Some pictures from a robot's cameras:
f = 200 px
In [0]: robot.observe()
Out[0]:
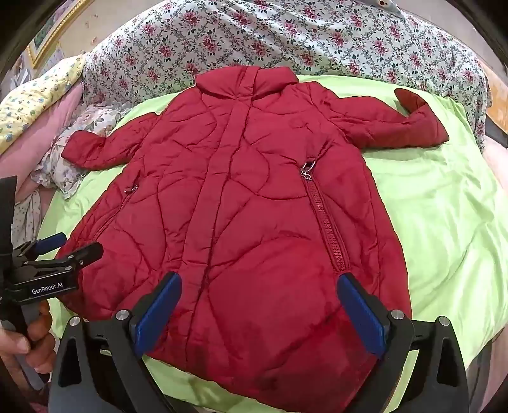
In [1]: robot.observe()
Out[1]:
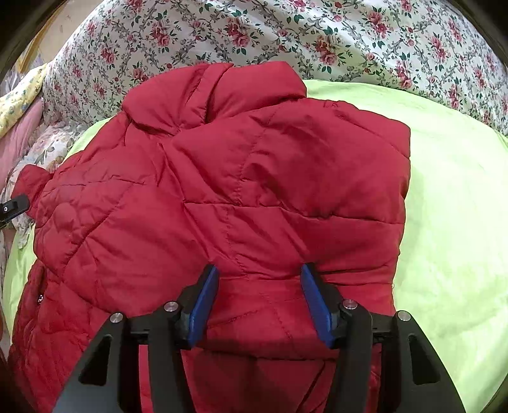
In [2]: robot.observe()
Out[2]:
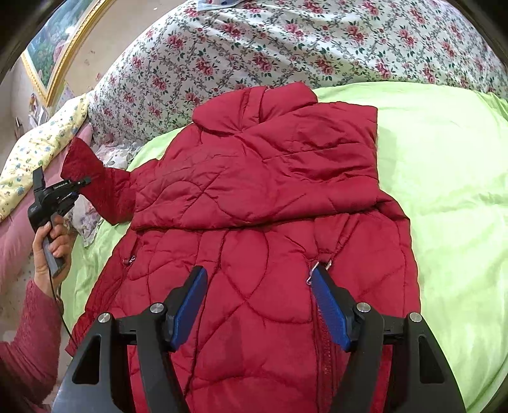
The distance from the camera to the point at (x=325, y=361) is 4 inches.
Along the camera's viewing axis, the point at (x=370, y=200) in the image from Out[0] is 7 inches out.
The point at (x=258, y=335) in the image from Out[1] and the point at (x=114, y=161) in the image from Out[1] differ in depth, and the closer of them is the point at (x=258, y=335) in the image from Out[1].
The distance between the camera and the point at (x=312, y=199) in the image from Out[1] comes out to 4 inches.
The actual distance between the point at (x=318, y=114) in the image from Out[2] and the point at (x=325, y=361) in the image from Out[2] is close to 11 inches.
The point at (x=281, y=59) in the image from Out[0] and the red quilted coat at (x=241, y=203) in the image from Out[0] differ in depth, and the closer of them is the red quilted coat at (x=241, y=203) in the image from Out[0].
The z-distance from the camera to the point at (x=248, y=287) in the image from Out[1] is 4 inches.
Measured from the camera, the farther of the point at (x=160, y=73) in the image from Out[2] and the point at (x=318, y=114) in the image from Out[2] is the point at (x=160, y=73) in the image from Out[2].
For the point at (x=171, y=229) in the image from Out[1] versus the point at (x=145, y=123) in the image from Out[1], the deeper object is the point at (x=145, y=123) in the image from Out[1].
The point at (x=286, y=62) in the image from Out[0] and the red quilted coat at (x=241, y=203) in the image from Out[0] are 19 inches apart.
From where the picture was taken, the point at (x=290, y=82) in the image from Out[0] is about 16 inches away.
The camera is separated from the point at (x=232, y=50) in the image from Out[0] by 17 inches.
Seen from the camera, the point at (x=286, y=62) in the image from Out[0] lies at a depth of 17 inches.
